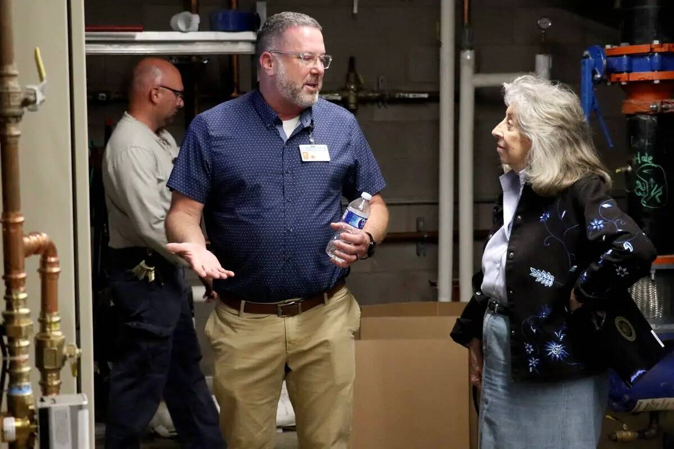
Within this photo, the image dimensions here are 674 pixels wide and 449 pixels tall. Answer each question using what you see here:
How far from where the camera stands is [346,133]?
5.31 m

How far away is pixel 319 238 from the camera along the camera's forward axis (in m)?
5.05

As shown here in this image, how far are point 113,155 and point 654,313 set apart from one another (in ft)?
7.13

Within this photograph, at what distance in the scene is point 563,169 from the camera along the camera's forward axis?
4516 mm

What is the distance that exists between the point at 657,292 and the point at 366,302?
2142 mm

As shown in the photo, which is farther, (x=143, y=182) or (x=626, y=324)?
(x=143, y=182)

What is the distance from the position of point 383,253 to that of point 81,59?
6010mm

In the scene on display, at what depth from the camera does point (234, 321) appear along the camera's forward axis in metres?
5.09

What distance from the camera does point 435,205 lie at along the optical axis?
9.06 m

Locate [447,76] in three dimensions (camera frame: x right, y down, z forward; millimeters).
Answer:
(504, -676, 8508)

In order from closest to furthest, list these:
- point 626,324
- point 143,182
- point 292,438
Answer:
point 626,324 → point 143,182 → point 292,438

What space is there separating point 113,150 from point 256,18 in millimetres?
1226

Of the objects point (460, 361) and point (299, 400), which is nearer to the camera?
point (299, 400)

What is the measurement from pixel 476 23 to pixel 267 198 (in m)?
4.05

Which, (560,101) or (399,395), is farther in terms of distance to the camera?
(399,395)

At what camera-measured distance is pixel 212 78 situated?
8.53 meters

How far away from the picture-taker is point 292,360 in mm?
5152

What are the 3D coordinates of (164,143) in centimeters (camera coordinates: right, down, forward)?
(-64, -30, 688)

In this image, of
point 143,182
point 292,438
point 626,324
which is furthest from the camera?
point 292,438

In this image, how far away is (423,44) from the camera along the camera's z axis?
348 inches

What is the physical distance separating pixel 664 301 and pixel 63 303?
4388mm

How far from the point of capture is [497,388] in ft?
15.6

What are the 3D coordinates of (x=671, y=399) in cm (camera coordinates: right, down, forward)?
(117, 61, 650)
